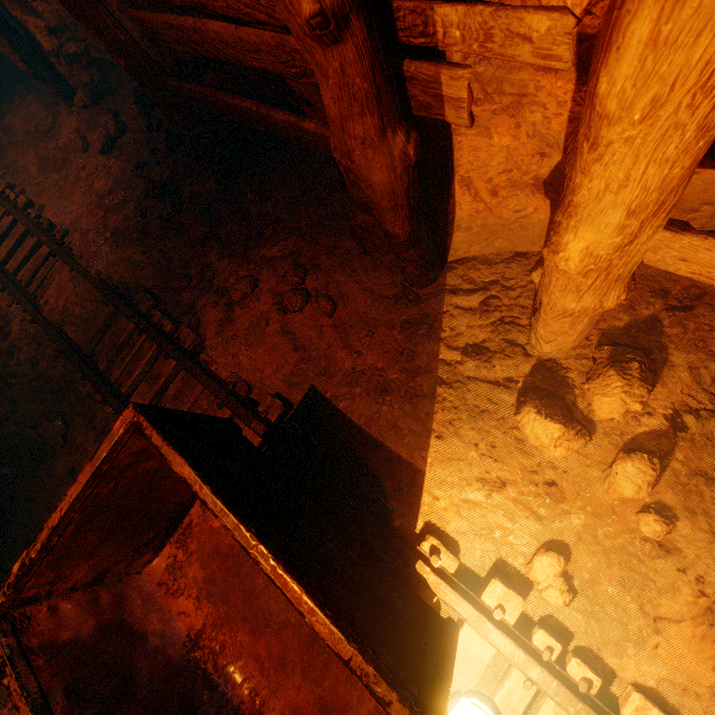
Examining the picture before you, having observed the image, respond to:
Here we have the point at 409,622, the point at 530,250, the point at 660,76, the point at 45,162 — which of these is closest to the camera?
the point at 660,76

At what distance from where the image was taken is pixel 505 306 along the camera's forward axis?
265 cm

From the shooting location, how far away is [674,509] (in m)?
2.01

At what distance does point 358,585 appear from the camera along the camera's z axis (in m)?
1.27

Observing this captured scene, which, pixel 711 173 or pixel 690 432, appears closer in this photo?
pixel 711 173

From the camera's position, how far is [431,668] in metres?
1.10

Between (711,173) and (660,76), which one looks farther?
(711,173)

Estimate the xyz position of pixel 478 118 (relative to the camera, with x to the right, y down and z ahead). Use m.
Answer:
(0.66, -1.30, 1.94)

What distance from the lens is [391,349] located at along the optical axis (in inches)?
114

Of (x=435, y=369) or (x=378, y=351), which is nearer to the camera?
(x=435, y=369)

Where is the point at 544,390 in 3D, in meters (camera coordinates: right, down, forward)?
(1.25, 0.22, 2.38)

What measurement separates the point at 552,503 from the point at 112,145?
21.1 feet

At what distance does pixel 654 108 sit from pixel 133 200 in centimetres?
512

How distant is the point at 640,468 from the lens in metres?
2.02

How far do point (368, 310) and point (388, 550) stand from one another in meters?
1.83

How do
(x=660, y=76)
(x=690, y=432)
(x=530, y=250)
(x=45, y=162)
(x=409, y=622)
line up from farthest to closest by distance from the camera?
(x=45, y=162) → (x=530, y=250) → (x=690, y=432) → (x=409, y=622) → (x=660, y=76)

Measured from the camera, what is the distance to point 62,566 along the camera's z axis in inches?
60.8

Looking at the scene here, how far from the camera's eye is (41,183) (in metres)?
5.38

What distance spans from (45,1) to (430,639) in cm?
738

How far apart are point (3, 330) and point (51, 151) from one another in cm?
306

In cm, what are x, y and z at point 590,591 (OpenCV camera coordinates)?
(135, 136, 207)

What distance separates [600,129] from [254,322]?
280cm

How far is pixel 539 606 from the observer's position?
2.14 m
